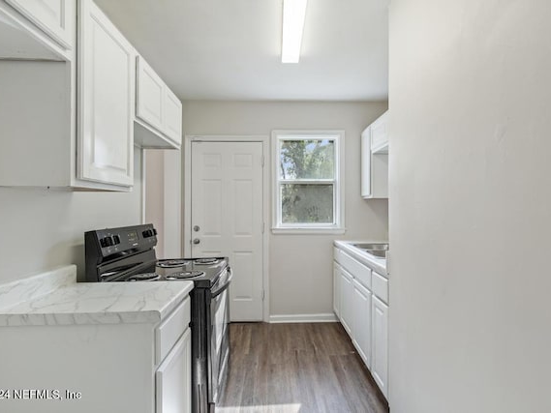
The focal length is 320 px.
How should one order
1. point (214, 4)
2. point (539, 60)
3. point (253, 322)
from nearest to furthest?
point (539, 60) → point (214, 4) → point (253, 322)

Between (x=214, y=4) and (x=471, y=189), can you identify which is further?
(x=214, y=4)

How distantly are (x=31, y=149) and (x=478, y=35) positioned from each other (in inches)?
62.7

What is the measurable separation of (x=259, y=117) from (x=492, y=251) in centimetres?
304

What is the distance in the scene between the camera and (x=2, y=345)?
113cm

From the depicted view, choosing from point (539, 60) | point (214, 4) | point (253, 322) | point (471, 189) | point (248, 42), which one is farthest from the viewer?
point (253, 322)

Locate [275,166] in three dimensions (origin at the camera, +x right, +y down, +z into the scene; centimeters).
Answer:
(0, -45, 365)

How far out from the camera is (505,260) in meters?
0.91

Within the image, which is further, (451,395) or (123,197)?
(123,197)

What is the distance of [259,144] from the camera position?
3642 millimetres

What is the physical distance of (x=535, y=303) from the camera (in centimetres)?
80

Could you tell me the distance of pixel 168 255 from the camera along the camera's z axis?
357 centimetres

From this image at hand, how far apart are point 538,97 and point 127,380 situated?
1516mm

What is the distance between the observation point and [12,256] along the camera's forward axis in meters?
1.27

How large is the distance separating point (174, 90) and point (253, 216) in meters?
1.56

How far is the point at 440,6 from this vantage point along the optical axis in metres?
1.28

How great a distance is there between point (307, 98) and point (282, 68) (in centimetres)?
81

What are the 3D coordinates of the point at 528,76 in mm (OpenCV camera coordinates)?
(661, -339, 821)

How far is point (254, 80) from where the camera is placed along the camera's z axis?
3.05 m

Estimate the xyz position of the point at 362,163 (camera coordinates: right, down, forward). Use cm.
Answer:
(98, -48, 358)

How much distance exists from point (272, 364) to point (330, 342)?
677 millimetres

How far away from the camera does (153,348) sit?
1.17 m

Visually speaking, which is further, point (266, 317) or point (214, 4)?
point (266, 317)
